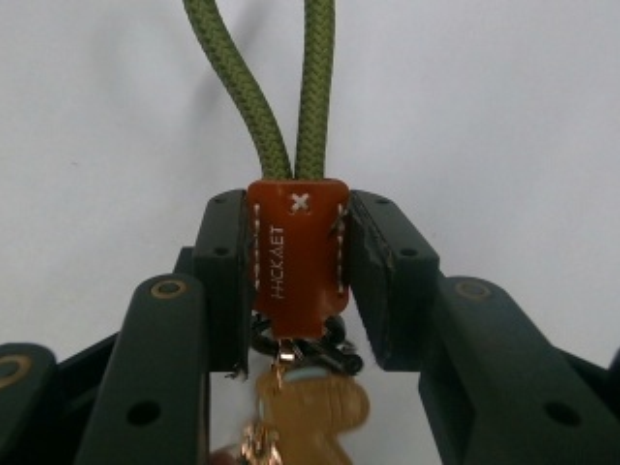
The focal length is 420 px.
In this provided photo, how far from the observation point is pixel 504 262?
14.9cm

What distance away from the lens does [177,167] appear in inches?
5.07

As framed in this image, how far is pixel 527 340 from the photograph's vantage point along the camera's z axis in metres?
0.067

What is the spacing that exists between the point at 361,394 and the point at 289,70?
0.102m

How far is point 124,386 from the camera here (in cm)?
5.4

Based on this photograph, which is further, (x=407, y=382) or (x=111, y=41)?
(x=407, y=382)

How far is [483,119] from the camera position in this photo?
145mm

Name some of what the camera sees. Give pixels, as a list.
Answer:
- green cord keychain (250, 95)

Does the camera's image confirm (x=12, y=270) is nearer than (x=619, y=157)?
Yes

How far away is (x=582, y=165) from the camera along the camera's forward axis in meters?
0.152

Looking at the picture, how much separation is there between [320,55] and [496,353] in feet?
0.230

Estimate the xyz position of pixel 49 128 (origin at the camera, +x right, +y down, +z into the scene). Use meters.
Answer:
(-0.080, -0.032, 0.122)

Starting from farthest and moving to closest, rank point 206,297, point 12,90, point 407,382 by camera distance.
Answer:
point 407,382, point 12,90, point 206,297

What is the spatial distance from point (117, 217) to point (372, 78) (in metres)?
0.093

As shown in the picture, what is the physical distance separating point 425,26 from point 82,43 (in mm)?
108

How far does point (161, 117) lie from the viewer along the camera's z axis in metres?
0.127

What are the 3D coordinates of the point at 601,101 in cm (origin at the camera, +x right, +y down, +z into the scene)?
(9.9, -4.5, 15.2)

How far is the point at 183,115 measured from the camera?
128 mm
